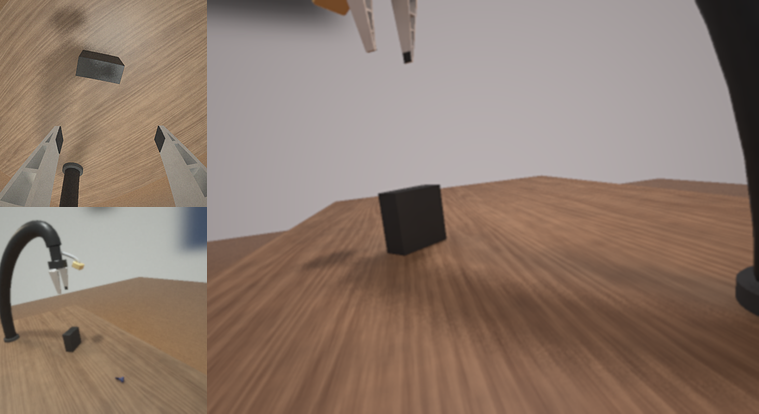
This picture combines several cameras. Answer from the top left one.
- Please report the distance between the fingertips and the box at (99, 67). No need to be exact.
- Distance is 0.20 m.
